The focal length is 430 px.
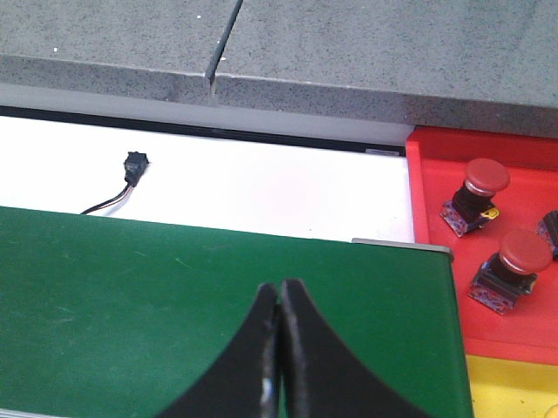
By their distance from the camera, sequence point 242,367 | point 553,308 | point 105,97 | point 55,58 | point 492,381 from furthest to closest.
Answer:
point 105,97 → point 55,58 → point 553,308 → point 492,381 → point 242,367

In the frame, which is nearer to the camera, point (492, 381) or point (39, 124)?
point (492, 381)

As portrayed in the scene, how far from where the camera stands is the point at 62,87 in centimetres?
47.2

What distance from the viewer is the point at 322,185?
46.8 cm

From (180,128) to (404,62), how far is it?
266 mm

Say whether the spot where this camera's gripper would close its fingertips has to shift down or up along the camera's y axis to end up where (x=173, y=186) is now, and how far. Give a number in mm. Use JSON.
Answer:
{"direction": "up", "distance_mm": 45}

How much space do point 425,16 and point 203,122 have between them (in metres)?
0.292

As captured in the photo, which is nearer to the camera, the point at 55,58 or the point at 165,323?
the point at 165,323

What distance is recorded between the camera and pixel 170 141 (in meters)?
0.507

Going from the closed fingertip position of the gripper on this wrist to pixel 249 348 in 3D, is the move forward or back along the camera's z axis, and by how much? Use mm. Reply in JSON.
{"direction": "back", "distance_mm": 37}

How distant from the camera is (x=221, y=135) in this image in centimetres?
51.5

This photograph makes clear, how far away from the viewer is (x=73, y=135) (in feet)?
1.676

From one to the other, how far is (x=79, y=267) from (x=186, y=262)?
0.257 feet

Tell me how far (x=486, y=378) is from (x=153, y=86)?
40.5cm

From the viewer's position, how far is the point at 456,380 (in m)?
0.277

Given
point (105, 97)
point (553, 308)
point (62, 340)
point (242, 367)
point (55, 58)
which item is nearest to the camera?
point (242, 367)

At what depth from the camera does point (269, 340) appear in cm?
8.3

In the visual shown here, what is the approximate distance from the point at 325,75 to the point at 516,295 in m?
0.263

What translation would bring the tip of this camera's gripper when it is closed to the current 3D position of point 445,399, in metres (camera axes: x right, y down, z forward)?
(0.102, 0.093, 0.153)

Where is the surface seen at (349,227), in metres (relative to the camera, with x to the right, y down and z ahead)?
(0.074, 0.029, 0.434)

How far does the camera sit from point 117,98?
0.492 meters

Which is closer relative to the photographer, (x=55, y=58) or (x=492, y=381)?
(x=492, y=381)

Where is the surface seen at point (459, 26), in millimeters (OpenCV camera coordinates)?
(211, -199, 500)

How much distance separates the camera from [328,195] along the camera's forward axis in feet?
1.508

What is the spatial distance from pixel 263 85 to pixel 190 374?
281 millimetres

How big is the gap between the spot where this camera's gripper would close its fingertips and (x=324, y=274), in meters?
0.209

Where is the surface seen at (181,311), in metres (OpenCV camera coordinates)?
(-0.066, 0.079, 0.303)
